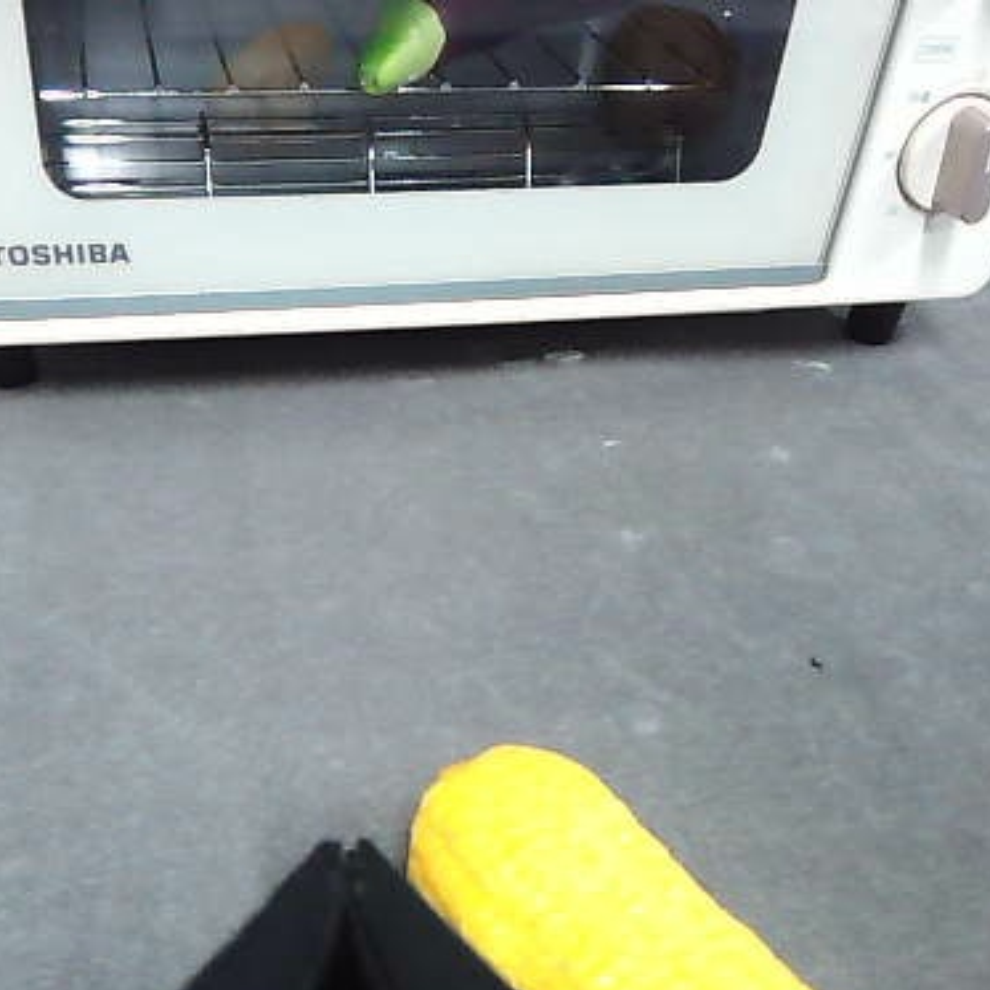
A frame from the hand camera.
Q: Along the approach vector, what's the offset from the TCP to the corn at x=532, y=861? Report lengths in centimetres.
A: 7.5 cm
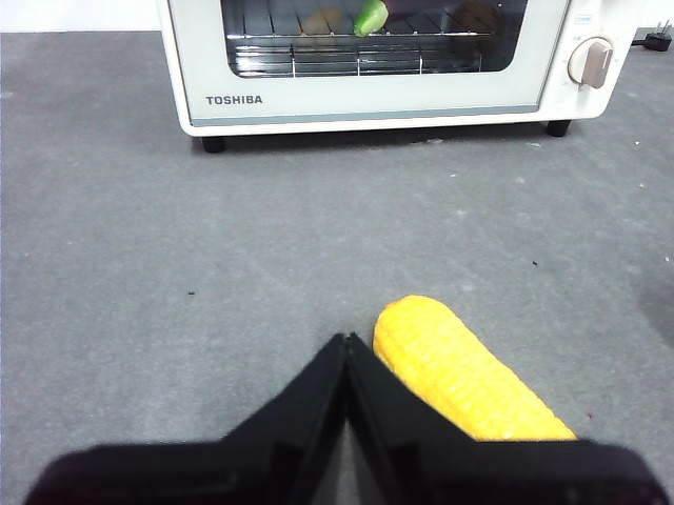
Q: Along the approach vector, what's the offset from the TCP to the corn at x=424, y=342? Report lengths in centimetres.
A: 7.7 cm
